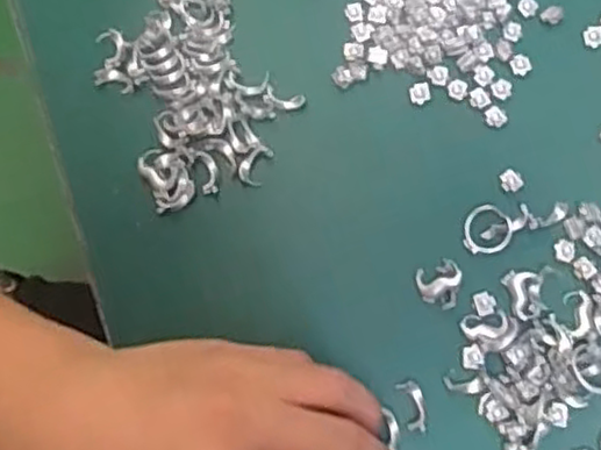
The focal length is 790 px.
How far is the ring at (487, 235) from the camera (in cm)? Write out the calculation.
Edges: (487, 203), (487, 255)
Physical size ~ 2.2 cm
Size in the image = 255 - 203 = 52 px
Distance = focal length * physical size / size in the image = 790 * 2.2 / 52 = 33.4 cm
